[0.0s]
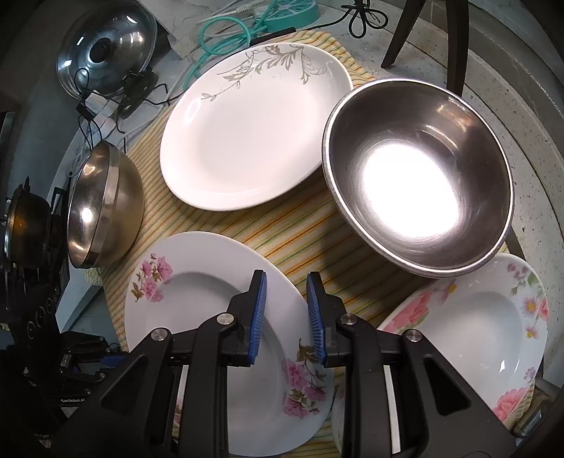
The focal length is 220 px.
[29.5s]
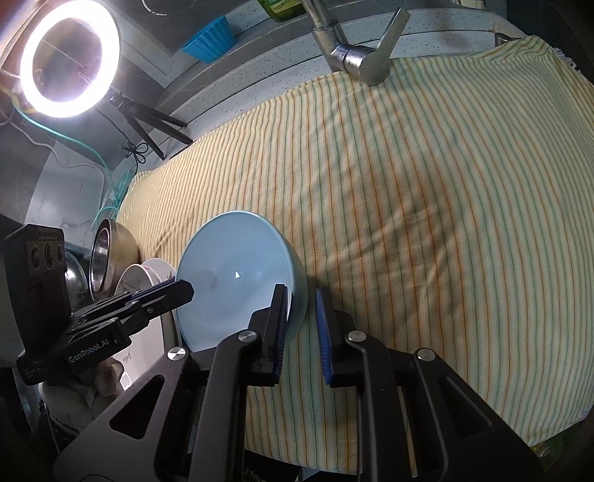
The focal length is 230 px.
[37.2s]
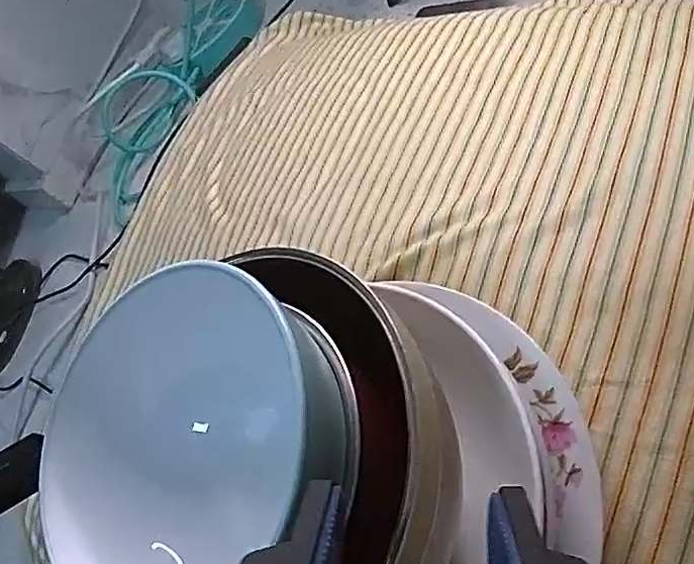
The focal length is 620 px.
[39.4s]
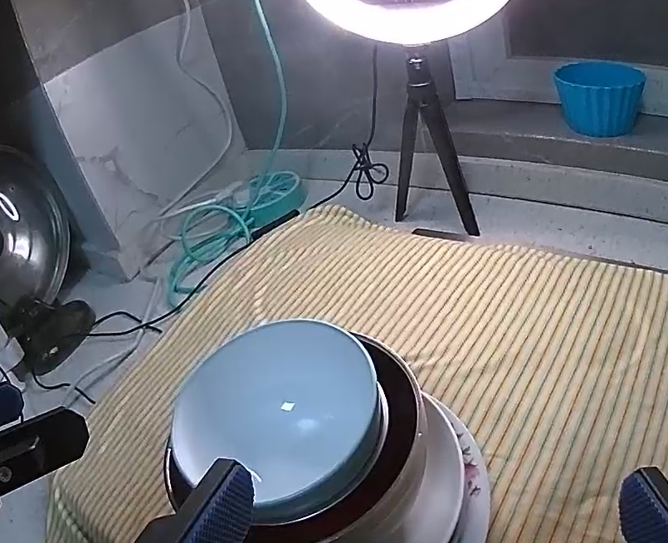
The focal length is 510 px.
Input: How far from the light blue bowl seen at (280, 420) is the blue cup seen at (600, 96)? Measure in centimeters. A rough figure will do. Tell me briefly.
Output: roughly 48 cm
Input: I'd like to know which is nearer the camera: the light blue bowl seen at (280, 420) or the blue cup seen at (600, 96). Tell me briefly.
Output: the light blue bowl
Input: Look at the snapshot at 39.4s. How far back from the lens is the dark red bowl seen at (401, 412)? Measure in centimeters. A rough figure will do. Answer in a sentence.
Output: Its depth is about 24 cm.
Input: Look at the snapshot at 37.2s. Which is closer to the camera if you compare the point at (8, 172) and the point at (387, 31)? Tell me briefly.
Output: The point at (387, 31), by the look of it.
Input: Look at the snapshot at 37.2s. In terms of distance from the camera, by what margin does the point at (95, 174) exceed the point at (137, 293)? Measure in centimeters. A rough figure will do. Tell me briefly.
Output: Close to 47 cm.
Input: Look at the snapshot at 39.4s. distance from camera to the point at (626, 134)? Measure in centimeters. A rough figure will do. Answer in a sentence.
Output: It's roughly 52 cm from the lens.
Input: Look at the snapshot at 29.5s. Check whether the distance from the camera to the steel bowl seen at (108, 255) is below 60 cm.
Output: Yes.
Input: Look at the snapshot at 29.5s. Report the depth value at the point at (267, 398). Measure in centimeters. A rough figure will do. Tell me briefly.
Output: About 16 cm from the camera.
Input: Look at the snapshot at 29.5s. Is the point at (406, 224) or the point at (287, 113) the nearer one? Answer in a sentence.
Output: It's the point at (406, 224).
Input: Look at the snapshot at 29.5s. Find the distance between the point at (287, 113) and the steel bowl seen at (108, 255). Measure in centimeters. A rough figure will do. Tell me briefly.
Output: Roughly 31 cm in a straight line.
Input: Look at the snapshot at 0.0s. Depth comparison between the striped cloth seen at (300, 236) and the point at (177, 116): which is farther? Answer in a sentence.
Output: The point at (177, 116) is the more distant one.
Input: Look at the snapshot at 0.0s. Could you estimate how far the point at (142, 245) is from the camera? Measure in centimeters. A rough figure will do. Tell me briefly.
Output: About 21 cm.
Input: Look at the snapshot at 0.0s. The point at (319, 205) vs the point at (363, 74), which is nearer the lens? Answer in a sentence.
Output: The point at (319, 205) sits closer.
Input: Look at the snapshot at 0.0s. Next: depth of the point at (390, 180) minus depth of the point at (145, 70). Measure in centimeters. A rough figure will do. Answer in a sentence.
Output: My estimate is -26 cm.
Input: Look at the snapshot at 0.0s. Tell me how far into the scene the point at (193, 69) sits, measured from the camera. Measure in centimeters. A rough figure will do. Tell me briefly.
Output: Approximately 29 cm.
